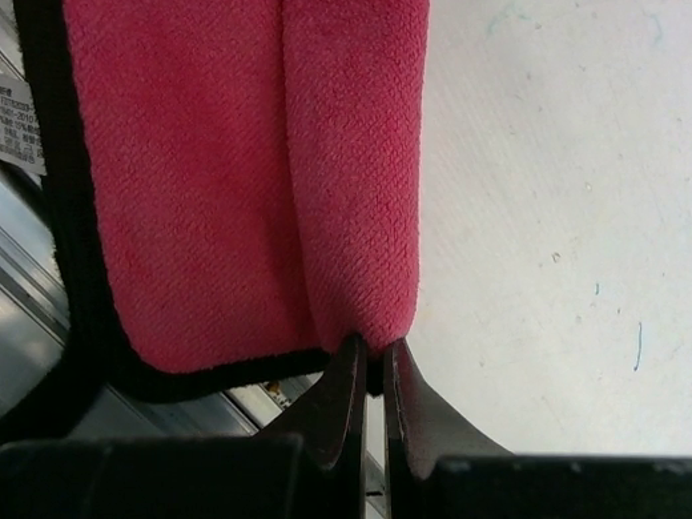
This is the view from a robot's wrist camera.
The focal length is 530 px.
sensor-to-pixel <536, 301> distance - 21.8 centimetres
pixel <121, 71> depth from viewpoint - 13.9 centimetres
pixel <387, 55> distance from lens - 13.5 centimetres
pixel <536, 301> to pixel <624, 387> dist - 7.7 centimetres
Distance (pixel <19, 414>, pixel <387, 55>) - 13.4 centimetres
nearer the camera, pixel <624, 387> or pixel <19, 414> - pixel <19, 414>
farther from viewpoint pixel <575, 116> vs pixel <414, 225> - pixel <575, 116>
